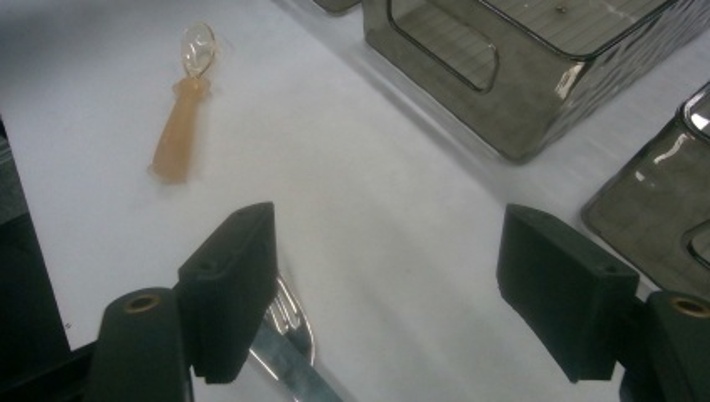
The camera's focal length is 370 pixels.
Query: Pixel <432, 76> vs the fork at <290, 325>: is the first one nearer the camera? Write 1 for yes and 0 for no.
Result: 0
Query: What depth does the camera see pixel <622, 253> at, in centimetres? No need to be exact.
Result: Roughly 18 cm.
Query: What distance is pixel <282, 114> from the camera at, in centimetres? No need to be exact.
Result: 24 cm, roughly.
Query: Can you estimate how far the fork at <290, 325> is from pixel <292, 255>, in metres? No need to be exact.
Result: Around 0.04 m, point to point.
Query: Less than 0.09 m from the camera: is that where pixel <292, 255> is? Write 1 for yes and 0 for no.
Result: 0
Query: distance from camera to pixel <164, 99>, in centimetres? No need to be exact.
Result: 25 cm.
